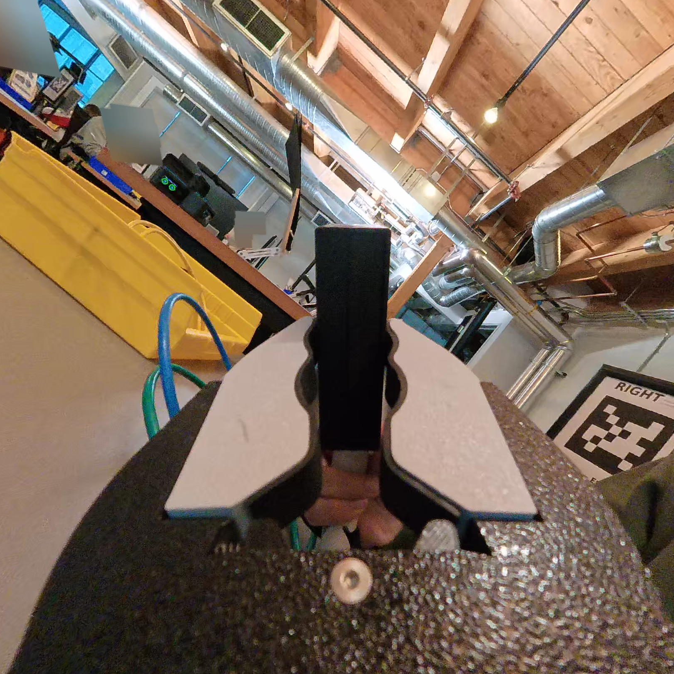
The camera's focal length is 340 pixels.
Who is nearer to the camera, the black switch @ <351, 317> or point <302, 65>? the black switch @ <351, 317>
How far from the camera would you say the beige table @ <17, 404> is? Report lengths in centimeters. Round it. 21 cm
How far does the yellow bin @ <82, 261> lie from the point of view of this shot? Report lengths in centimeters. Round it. 39 cm
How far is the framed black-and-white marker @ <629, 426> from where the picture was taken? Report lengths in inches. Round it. 26 in
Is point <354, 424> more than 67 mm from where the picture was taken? yes
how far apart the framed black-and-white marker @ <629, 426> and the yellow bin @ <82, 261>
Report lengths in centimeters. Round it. 95 cm
